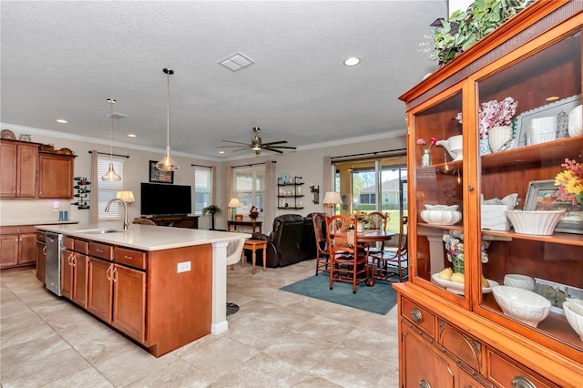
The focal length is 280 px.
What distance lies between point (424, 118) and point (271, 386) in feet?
6.52

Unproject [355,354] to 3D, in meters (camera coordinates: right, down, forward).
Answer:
(0.54, 1.34, 2.37)

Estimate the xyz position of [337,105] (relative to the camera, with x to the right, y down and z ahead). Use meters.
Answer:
(0.73, -1.42, 4.53)

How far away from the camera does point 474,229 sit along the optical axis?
1.14 m

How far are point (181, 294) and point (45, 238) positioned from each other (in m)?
2.99

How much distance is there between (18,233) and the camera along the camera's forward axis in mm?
5340

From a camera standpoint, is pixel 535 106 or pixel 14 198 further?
pixel 14 198

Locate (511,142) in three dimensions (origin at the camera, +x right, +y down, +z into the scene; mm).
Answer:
(872, -204, 1126)

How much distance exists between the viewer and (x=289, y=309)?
11.1ft

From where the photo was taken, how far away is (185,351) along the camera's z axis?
2.43m

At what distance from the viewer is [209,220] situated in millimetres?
9273

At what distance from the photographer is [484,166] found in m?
1.15

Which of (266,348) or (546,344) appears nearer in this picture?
(546,344)

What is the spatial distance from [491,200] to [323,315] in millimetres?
2490

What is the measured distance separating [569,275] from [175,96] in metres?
4.39

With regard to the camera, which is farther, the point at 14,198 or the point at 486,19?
the point at 14,198

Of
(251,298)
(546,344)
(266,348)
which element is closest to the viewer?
(546,344)

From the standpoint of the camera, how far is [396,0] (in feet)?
7.15

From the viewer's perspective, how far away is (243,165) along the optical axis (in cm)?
911

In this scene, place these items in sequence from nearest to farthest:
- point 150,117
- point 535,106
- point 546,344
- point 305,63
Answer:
point 546,344 → point 535,106 → point 305,63 → point 150,117

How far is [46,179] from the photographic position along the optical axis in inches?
229

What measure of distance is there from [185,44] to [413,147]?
237cm

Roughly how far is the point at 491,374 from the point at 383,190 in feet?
19.7
